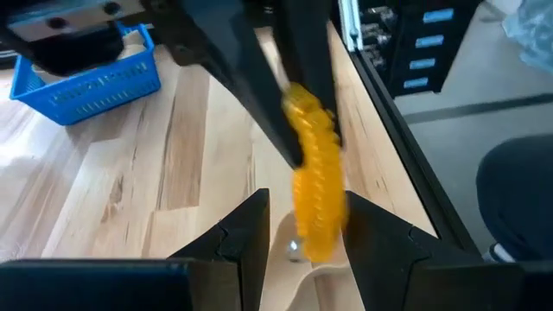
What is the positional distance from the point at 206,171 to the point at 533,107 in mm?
1761

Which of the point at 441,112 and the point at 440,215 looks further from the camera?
the point at 441,112

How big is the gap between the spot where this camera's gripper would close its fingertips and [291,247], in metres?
0.11

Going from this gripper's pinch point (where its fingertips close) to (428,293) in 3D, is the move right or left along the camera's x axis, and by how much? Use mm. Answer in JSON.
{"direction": "right", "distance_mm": 19}

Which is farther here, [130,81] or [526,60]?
[526,60]

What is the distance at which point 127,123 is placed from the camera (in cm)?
32.6

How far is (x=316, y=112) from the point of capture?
8.6 centimetres

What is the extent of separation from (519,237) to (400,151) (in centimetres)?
62.2

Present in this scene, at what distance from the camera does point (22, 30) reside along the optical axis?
0.10 meters

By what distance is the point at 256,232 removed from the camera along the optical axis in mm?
75

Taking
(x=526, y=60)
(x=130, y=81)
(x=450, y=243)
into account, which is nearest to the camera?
(x=450, y=243)

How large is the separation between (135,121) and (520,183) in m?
0.70

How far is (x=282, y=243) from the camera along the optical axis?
213 millimetres

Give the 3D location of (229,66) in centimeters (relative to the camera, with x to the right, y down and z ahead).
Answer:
(-1.6, -2.9, 8.9)

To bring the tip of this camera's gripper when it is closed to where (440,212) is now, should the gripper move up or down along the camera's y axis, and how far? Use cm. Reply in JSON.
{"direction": "down", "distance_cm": 2.3}

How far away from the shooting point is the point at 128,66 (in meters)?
0.31

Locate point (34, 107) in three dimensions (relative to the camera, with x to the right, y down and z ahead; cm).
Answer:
(-26.8, -5.5, 30.3)

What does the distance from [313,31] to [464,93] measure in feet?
5.74

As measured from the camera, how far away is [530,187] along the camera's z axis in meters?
0.54

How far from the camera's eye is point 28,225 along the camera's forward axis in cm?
25.1

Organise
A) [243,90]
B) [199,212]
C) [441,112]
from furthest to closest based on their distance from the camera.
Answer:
[441,112]
[199,212]
[243,90]

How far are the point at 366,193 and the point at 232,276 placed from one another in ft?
0.64

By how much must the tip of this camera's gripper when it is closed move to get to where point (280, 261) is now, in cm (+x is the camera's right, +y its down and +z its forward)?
(-0.9, 5.7, 9.5)

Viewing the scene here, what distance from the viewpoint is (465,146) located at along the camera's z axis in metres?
1.28

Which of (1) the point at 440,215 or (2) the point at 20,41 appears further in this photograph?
(1) the point at 440,215

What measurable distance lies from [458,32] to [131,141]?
51.8cm

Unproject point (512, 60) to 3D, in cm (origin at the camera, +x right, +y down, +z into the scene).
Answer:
(137.4, -56.7, 162.1)
